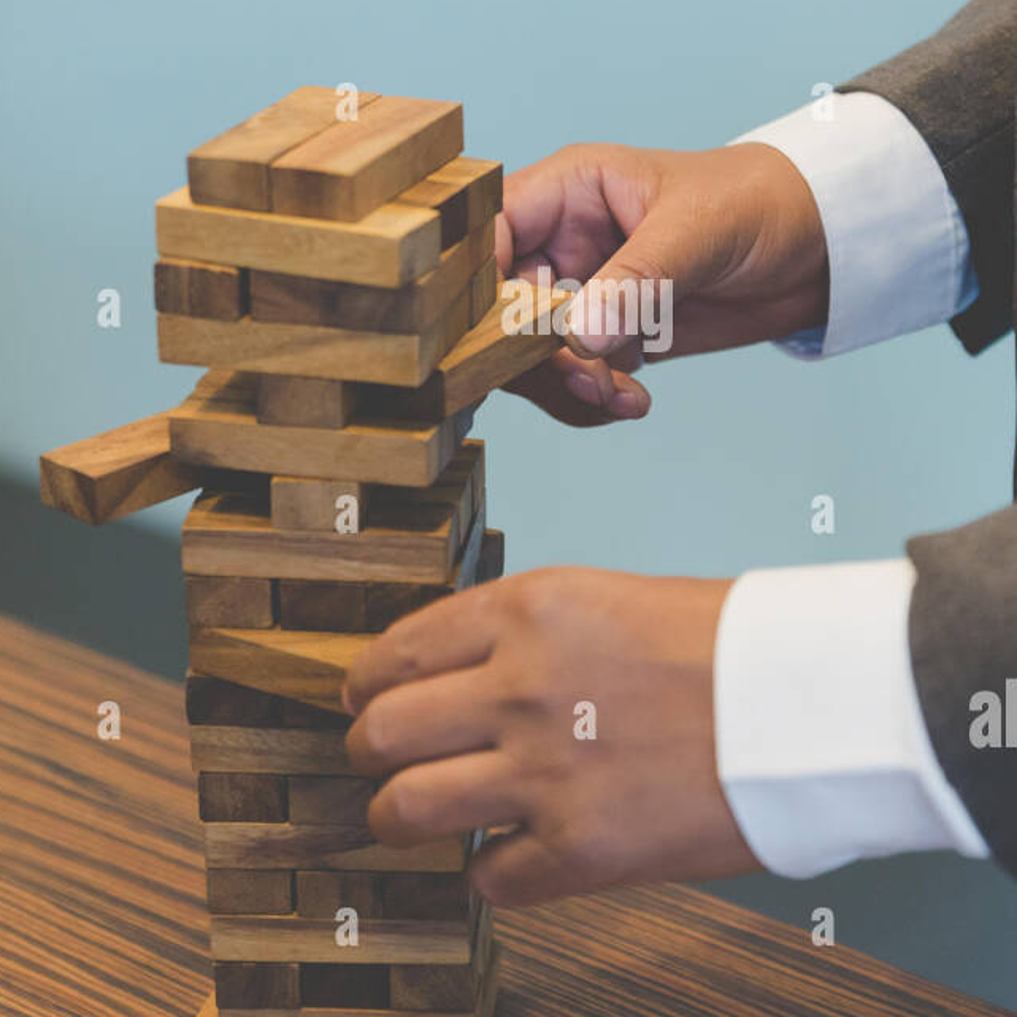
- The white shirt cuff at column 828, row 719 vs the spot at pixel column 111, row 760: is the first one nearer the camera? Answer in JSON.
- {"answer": true}
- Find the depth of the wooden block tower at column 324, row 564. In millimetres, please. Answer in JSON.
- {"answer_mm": 911}
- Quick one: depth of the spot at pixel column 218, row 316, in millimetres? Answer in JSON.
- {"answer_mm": 887}
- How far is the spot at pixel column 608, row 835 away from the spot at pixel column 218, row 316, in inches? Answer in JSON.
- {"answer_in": 7.6}
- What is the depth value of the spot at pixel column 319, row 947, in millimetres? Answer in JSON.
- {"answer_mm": 953}
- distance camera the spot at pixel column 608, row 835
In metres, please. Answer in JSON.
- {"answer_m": 0.822}
